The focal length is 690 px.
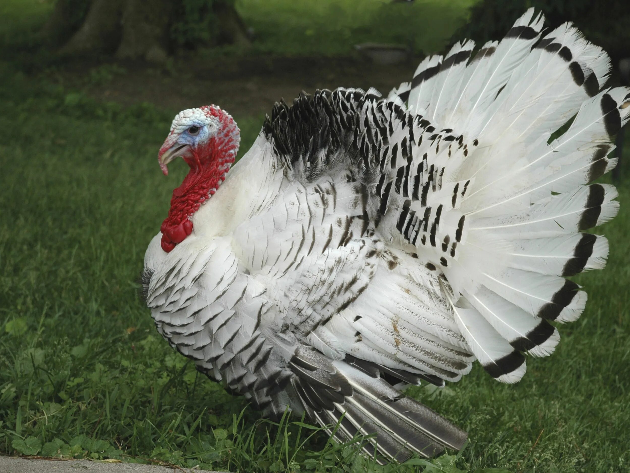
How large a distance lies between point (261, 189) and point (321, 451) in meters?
1.09

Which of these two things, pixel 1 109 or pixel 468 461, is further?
pixel 1 109

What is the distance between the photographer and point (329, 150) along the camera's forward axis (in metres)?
2.82

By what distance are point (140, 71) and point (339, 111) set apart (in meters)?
8.88

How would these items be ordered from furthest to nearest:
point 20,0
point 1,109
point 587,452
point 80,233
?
point 20,0, point 1,109, point 80,233, point 587,452

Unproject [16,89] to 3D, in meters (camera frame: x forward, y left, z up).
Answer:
(9.83, 4.25, 2.09)

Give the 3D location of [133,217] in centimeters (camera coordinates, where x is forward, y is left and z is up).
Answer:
(546, 143, 15)

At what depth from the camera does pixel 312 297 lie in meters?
2.62

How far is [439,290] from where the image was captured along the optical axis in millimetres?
2795

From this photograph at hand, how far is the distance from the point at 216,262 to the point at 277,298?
28 centimetres

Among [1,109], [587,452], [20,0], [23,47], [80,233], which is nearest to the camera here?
[587,452]

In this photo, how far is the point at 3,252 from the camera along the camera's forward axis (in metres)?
4.56

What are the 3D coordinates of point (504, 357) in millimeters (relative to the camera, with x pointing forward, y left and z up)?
(2708, -743, -471)

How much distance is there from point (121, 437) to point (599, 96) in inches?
93.8

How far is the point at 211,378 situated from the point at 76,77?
8827 mm

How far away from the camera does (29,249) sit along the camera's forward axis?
4783 mm

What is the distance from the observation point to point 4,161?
21.9 ft

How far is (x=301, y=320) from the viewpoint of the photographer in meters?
2.63

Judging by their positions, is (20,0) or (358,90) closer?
(358,90)

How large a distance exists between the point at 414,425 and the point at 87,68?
9.78 metres

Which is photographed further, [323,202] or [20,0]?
[20,0]

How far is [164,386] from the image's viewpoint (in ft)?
10.5

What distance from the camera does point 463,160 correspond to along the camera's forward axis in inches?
107
